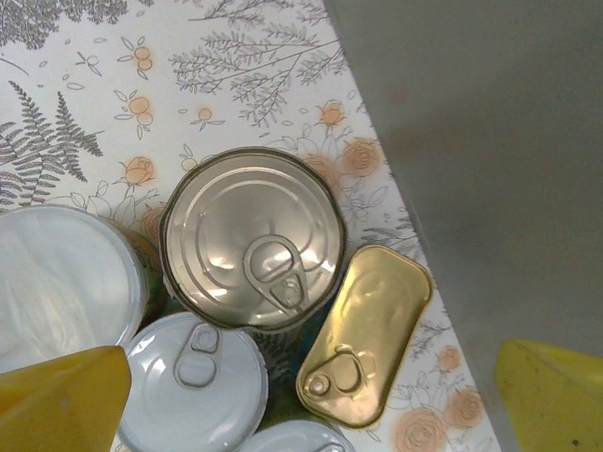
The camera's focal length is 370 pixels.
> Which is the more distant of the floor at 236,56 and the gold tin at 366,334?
floor
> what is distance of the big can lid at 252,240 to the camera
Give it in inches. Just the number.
5.8
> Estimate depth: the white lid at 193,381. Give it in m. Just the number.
0.178
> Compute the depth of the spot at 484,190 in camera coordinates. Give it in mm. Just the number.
185
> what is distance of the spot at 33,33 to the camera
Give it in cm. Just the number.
23.6
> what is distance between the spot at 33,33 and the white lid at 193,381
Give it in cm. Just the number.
24.2
